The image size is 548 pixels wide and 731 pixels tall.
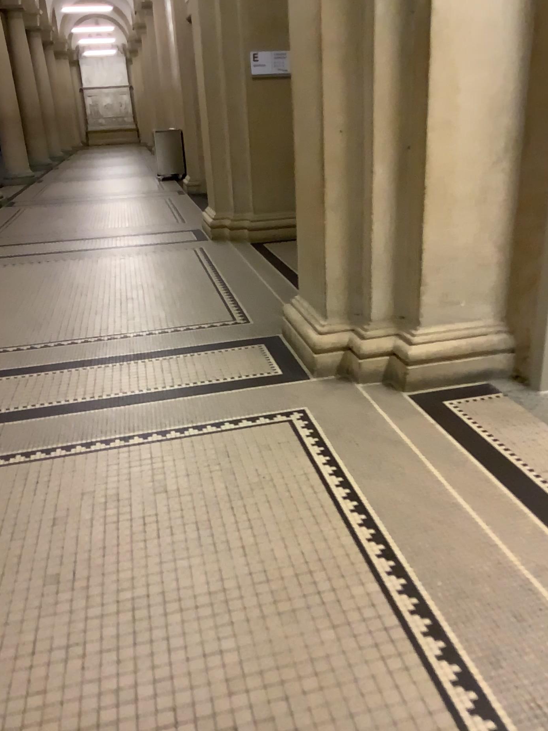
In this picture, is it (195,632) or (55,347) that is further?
(55,347)

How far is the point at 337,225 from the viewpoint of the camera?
3.02 metres

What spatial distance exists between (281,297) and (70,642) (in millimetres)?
3156

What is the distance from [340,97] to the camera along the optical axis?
2.81 meters

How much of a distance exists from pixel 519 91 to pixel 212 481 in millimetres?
2074

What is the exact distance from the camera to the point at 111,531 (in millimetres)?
2114

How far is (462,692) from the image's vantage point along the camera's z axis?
1.47 metres

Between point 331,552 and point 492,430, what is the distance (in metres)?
1.04

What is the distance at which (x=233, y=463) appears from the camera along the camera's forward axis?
2490 millimetres

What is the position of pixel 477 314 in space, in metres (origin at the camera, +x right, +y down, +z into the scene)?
(0.98, -0.24, 3.02)

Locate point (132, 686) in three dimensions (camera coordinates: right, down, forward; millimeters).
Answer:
(-343, 780, 1537)

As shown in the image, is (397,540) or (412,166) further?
(412,166)

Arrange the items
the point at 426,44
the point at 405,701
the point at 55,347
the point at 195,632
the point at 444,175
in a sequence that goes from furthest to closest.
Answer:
1. the point at 55,347
2. the point at 444,175
3. the point at 426,44
4. the point at 195,632
5. the point at 405,701

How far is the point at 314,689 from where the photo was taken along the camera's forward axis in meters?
1.50

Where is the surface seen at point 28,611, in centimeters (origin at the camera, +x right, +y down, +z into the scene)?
(-70, 70, 180)

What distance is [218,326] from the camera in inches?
159

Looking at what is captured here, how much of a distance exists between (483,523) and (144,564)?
1.09 metres

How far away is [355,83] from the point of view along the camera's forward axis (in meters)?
2.78

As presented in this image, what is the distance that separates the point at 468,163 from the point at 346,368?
3.65ft

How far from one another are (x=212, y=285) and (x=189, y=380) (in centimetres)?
170

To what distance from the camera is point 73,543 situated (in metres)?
2.07

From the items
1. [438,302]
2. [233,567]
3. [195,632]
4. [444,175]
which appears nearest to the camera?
[195,632]
